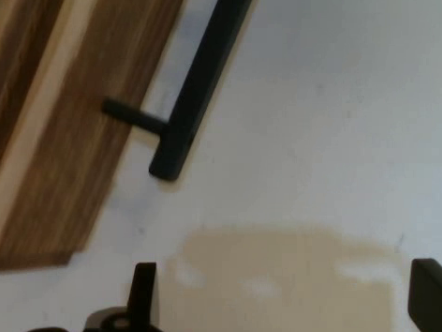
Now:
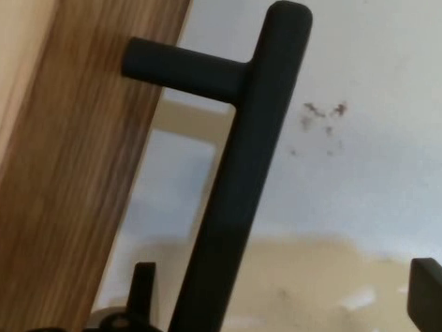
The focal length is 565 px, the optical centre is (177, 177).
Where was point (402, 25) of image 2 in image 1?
out of view
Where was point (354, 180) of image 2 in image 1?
[375, 15]
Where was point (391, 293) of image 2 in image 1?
[389, 87]
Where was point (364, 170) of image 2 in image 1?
[383, 8]
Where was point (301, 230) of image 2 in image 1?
[335, 47]
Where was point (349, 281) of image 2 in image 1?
[363, 80]
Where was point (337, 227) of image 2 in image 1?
[360, 45]
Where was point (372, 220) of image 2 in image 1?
[383, 41]
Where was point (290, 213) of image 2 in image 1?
[330, 36]
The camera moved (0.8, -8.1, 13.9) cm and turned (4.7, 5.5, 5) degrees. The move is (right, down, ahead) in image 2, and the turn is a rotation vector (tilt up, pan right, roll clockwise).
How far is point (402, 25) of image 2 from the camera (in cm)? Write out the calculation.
Same point in image 1: out of view, so can't triangulate
Depth by eye ≈ 23.6 cm
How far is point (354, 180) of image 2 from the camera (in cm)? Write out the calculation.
Same point in image 1: (375, 15)
Lens distortion: small
Without the rotation = (375, 15) rotated by (-4.7, -5.5, -5) degrees = (301, 54)
Disparity in y = 54 − 180 = -126 px
Pixels from centre = 54 − 177 = -123 px
Depth = (focal length × move down − pixels from centre × move ahead) ÷ disparity = (565 × (-8.1) − (-123) × 13.9) ÷ (-126) = (-4576.5 − (-1709.7)) ÷ (-126) = -2866.8 ÷ (-126) = 22.8 cm
